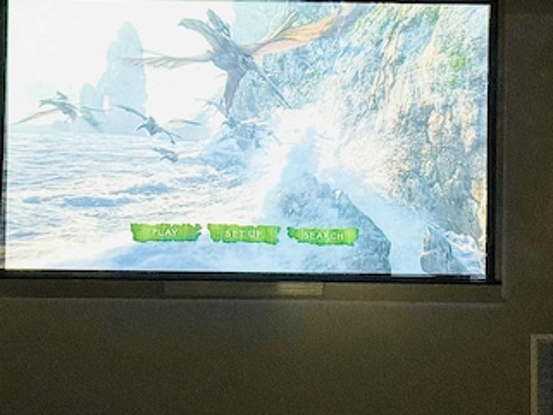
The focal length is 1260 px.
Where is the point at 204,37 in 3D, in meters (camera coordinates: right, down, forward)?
(-0.39, -0.92, 6.72)

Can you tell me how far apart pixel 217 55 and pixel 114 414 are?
78.4 inches

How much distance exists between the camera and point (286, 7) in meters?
6.73

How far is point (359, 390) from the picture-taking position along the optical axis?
22.3ft

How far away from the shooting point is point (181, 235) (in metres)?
6.74

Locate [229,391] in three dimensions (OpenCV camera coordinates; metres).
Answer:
(-0.25, 0.98, 6.75)

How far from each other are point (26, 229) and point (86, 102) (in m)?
0.75

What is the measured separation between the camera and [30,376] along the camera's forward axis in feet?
21.9

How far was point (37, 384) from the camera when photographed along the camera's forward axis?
21.9 feet

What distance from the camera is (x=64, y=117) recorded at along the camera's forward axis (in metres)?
6.69

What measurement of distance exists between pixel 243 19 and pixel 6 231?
1704 millimetres

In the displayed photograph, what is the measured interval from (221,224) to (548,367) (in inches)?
75.5

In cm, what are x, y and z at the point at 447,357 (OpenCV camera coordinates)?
(91, 80, 680)

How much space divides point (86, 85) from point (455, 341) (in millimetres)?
2406

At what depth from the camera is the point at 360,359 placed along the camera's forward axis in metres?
6.78

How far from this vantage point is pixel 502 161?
270 inches

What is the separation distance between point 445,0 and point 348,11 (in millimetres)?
516

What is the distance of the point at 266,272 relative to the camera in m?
6.76
